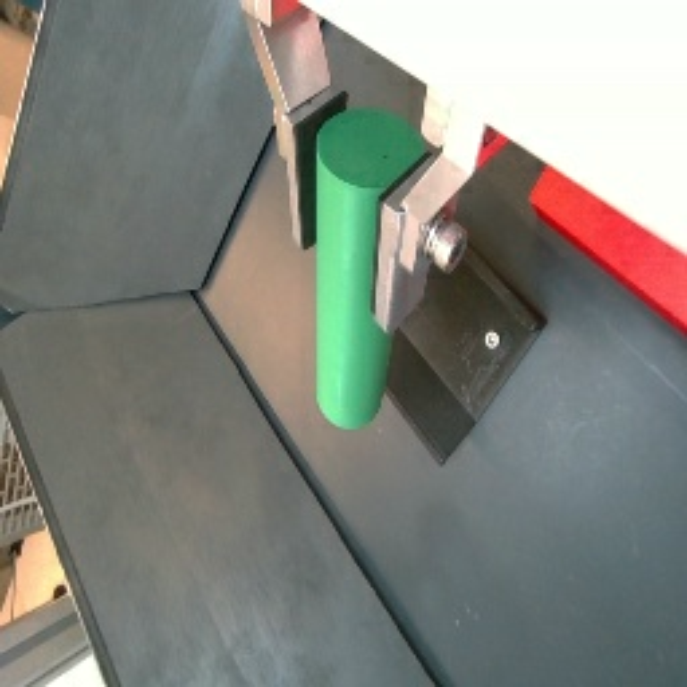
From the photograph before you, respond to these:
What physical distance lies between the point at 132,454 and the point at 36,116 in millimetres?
262

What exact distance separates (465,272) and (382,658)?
25.0cm

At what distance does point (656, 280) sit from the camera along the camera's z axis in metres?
0.23

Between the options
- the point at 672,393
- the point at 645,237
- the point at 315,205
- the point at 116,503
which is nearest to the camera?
the point at 315,205

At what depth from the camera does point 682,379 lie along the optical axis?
265 millimetres

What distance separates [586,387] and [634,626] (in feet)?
0.41

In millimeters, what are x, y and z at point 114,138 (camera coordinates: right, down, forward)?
(-221, -154, 414)

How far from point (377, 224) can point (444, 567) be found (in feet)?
0.97

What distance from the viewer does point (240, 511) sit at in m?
0.40

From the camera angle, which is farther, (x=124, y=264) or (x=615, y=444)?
(x=124, y=264)

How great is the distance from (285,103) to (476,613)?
0.33 meters

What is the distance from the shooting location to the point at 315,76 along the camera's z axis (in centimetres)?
12.4

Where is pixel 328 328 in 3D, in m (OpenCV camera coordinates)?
(-0.003, -0.004, 0.157)

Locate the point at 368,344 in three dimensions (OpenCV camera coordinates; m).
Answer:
(0.012, 0.000, 0.155)

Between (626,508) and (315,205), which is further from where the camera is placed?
(626,508)

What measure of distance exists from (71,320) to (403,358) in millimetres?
381

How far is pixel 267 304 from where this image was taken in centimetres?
43.9

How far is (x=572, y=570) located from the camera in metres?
0.30

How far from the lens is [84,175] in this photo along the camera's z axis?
425 mm

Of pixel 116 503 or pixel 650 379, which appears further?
pixel 116 503

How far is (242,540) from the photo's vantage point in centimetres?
38.5

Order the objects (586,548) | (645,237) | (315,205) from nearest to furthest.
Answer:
(315,205)
(645,237)
(586,548)

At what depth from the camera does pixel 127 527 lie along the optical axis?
387mm
